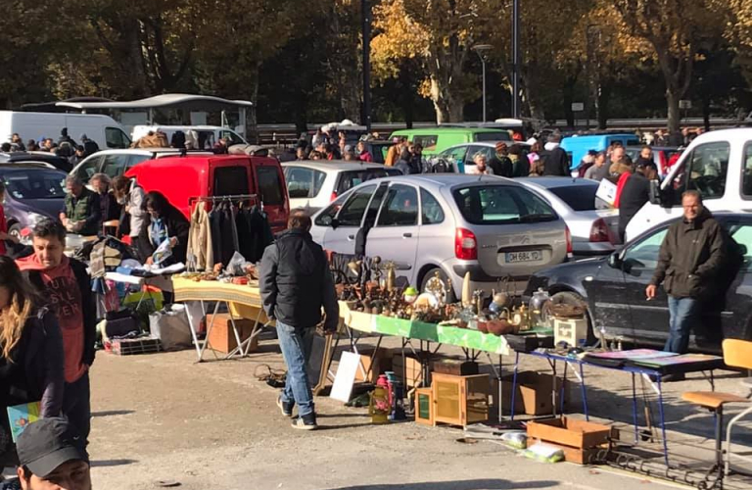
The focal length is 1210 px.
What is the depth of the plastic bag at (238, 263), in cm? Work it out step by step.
Edge pixels: (239, 252), (227, 274)
Actual size ≈ 26.1 cm
Size in pixels = sqrt((239 - 227)^2 + (274 - 252)^2) = 25 px
Distance from the camera = focal length * actual size / size in pixels = 1210 * 26.1 / 25 = 1263.2 cm
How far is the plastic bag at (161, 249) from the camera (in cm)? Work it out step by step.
Edge pixels: (153, 262), (173, 245)
Actual size ≈ 30.0 cm
Size in pixels = sqrt((173 - 153)^2 + (262 - 245)^2) = 26 px
Distance from the camera = focal length * actual size / size in pixels = 1210 * 30.0 / 26 = 1396.2 cm
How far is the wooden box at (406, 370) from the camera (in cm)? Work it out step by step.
Edge pixels: (409, 354), (409, 387)
Actual size ≈ 27.5 cm
Size in pixels = 387 - 354 = 33 px
Distance from the camera = focal length * actual size / size in pixels = 1210 * 27.5 / 33 = 1008.3 cm
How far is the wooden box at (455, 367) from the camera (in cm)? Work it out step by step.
Edge pixels: (432, 365), (478, 368)
Actual size ≈ 36.8 cm
Size in pixels = sqrt((478 - 432)^2 + (368 - 365)^2) = 46 px
Distance from the camera = focal length * actual size / size in pixels = 1210 * 36.8 / 46 = 968.0 cm
